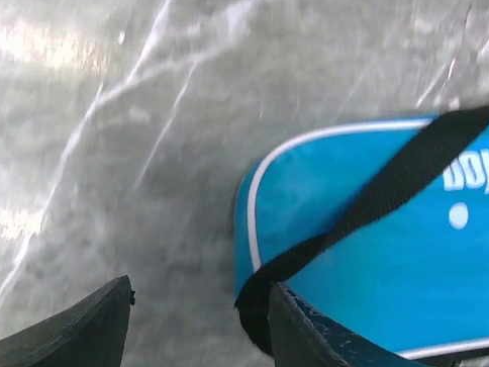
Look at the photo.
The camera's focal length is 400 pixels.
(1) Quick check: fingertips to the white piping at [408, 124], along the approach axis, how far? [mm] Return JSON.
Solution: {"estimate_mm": 77}
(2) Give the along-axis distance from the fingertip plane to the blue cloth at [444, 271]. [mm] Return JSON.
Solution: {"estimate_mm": 23}
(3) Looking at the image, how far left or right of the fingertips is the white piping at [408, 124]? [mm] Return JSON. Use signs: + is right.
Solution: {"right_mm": 94}
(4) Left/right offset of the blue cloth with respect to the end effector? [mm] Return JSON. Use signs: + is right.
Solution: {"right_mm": 110}
